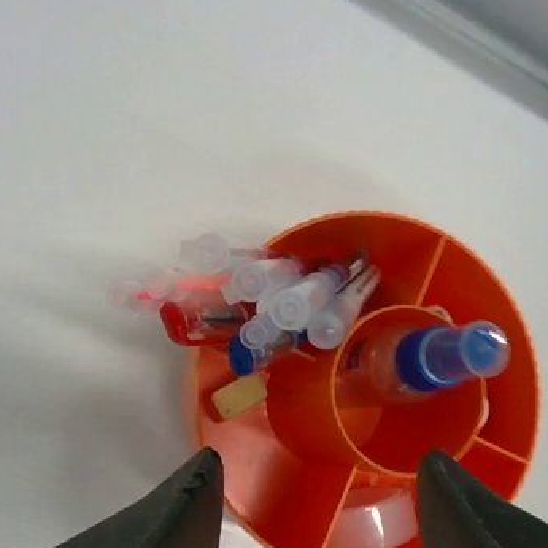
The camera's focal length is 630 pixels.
So in this frame, is the blue-capped bottle at (431, 361) off to the right or the left of the gripper?
Right
In the photo, does the orange tub at (275, 496) lie right or left of the blue-capped bottle at (431, 361)?
Left
In image coordinates, must the blue-capped bottle at (431, 361) move up or down to reach the orange tub at (275, 496)?
Down
do the fingertips undershoot the blue-capped bottle at (431, 361) when the gripper goes 110mm forward?
No
Would the fingertips undershoot the orange tub at (275, 496) if the gripper advanced 50mm?
Yes
